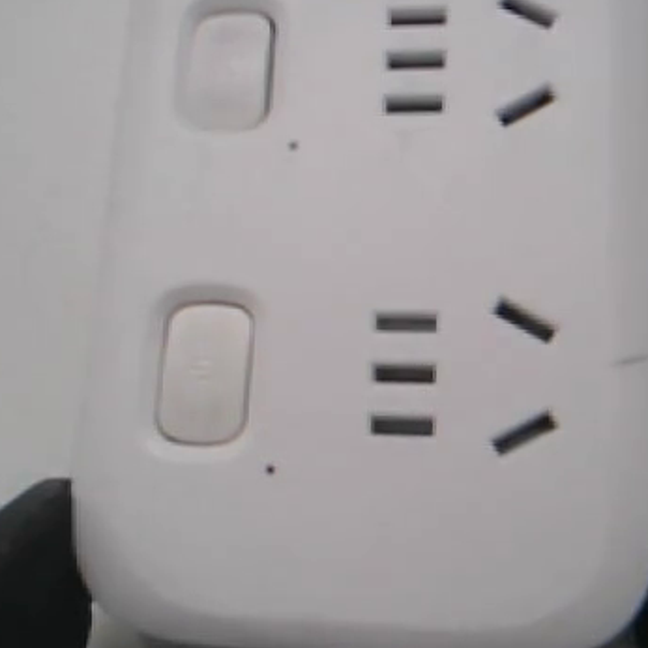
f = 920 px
- Direction check: does moving the switch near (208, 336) to the power strip mean going left or right in the image?
Options: right | left
- right
- Is the switch narrower than a width of 21 mm?
Options: Yes | No
- Yes
- To reach the switch in this image, which way should the power strip go vertically?
Options: down | up
- up
